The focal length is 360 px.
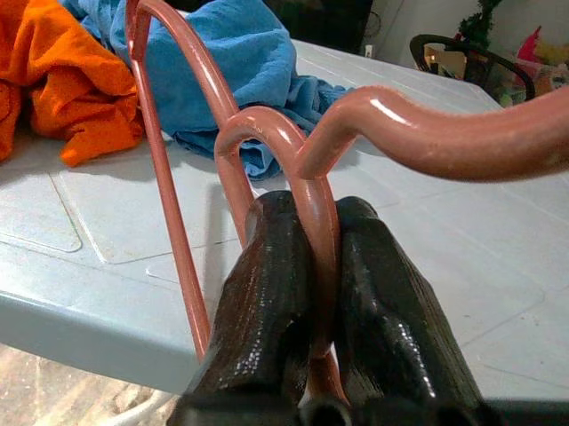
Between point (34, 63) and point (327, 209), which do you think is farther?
point (34, 63)

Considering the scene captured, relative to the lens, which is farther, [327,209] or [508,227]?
[508,227]

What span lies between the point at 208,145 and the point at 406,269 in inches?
9.18

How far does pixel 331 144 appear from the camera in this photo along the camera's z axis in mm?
65

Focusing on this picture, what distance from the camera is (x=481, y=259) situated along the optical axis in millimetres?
238

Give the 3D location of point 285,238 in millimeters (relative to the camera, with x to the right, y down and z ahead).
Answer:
(0, 5, 68)

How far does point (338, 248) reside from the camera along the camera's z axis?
7.2 cm

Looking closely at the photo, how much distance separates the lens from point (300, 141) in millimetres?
76

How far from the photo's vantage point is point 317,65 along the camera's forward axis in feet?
2.083

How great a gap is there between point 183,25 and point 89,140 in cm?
14.2

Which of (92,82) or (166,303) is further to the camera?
(92,82)

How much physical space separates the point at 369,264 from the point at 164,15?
0.141 m

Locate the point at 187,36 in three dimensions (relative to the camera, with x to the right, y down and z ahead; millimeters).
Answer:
(-36, -64, 132)

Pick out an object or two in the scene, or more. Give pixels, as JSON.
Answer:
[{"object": "glossy pink plastic hanger", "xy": [267, 133]}]

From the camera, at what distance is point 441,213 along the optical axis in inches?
10.93

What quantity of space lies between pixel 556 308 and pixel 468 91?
24.73 inches

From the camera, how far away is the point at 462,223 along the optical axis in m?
0.273

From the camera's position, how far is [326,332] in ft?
0.242
